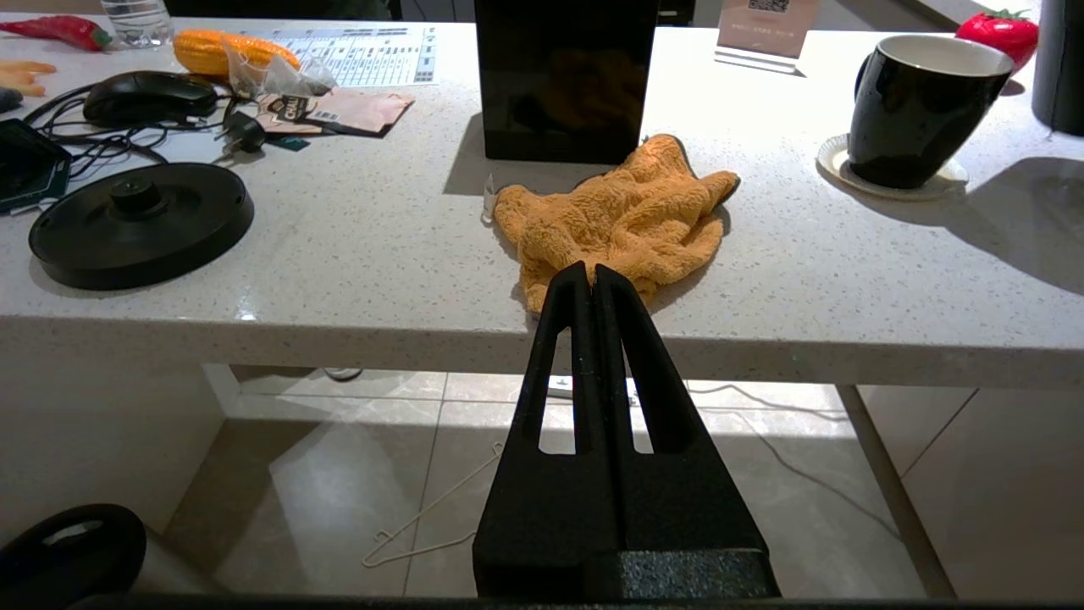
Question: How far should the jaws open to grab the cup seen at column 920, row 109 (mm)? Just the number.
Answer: 97

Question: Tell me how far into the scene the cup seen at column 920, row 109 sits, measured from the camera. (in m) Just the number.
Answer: 0.411

